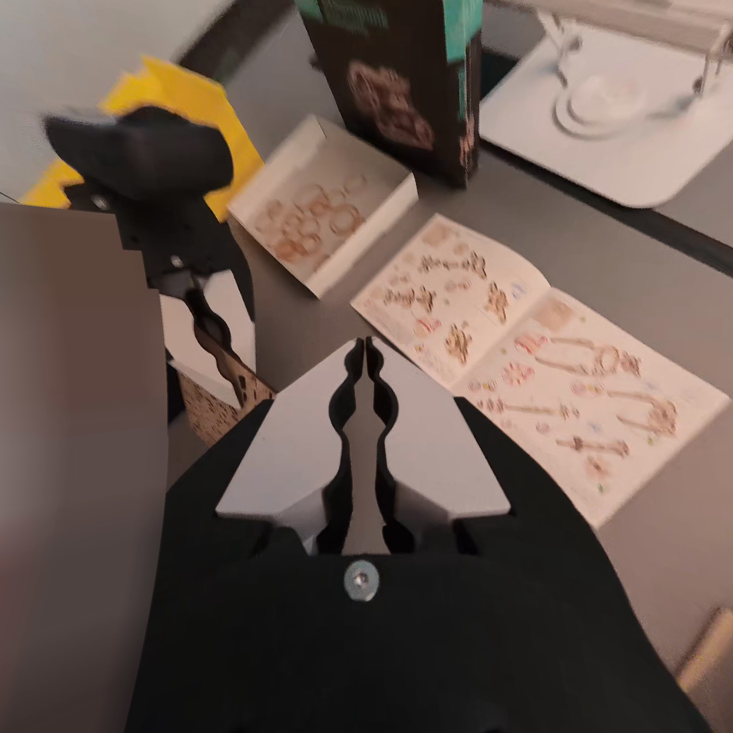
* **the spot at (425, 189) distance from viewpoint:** 14in
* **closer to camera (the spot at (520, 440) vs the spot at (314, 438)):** The spot at (314, 438)
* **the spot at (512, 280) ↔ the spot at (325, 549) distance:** 12in
